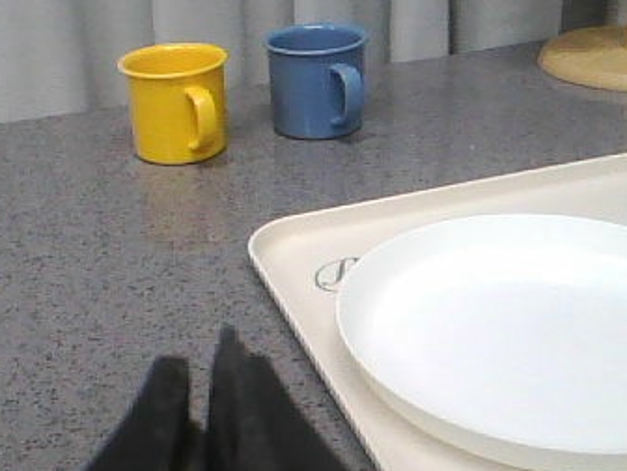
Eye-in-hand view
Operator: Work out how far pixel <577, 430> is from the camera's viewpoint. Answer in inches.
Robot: 14.5 inches.
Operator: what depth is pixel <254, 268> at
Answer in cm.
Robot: 49.9 centimeters.
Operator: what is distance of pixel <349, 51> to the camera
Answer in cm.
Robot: 63.6 centimeters.
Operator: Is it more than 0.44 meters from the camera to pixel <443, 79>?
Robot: Yes.
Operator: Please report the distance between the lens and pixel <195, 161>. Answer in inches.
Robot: 25.0 inches.
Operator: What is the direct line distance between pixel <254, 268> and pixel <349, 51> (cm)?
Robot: 20.7 centimeters.
